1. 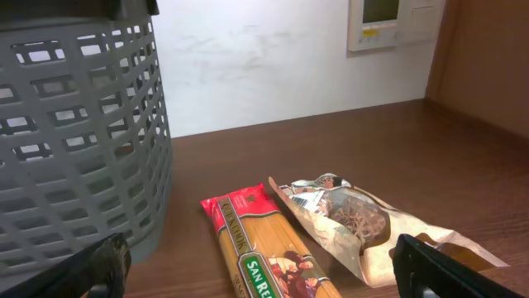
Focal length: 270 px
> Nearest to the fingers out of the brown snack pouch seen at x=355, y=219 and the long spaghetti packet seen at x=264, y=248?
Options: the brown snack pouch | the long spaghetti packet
the long spaghetti packet
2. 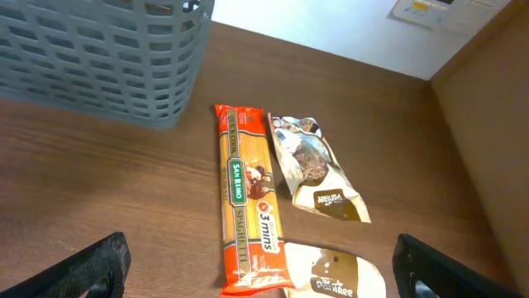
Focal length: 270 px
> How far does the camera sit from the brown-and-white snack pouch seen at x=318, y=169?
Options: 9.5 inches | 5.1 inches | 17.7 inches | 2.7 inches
17.7 inches
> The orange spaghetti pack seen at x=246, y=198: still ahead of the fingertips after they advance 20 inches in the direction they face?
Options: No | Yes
No
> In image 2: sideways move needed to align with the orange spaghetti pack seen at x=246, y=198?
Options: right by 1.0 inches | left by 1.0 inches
left by 1.0 inches
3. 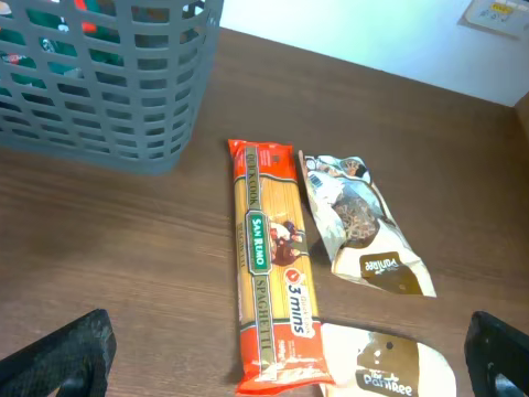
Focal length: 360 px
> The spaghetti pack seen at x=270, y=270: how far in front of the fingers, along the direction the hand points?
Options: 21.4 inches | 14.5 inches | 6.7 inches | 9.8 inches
9.8 inches
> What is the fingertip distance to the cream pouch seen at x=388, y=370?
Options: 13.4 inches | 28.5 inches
13.4 inches
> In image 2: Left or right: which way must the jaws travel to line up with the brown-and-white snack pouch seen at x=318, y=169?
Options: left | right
right
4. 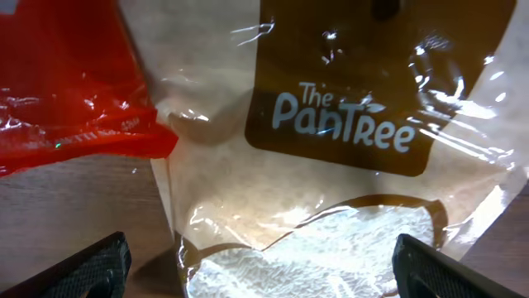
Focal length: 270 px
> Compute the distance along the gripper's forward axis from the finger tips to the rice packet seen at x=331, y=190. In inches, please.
0.6 inches.
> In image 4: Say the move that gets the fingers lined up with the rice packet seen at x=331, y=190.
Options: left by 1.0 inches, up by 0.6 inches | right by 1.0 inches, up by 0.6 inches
right by 1.0 inches, up by 0.6 inches
